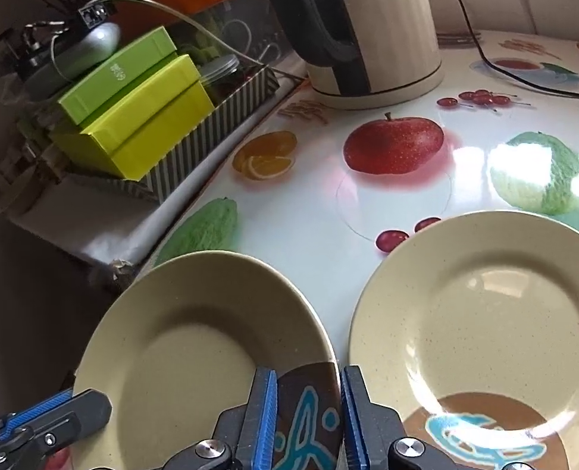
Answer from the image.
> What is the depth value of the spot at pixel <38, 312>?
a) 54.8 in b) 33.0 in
b)
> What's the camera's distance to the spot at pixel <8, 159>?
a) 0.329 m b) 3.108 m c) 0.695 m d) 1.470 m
c)
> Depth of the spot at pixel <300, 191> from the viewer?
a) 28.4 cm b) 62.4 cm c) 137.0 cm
a)
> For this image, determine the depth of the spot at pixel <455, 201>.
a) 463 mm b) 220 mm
b)
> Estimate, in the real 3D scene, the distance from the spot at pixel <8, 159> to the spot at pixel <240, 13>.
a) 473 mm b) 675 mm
b)
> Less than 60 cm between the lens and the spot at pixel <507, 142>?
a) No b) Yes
b)
